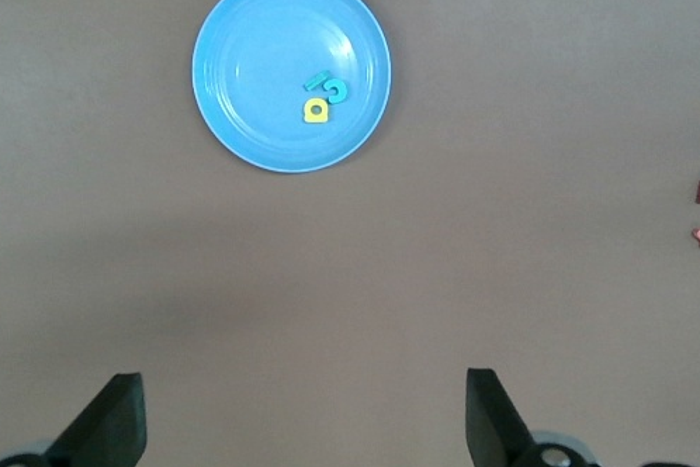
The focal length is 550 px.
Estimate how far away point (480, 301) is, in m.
0.606
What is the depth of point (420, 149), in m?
0.578
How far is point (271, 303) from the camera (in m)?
0.601
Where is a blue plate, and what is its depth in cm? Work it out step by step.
Position in the image: (284, 30)
Edges: (193, 72), (390, 72)
Size in pixels = 390 − 193 = 197 px
True size ≈ 19.5 cm
Depth = focal length × true size / size in pixels = 550 × 19.5 / 197 = 54.4 cm
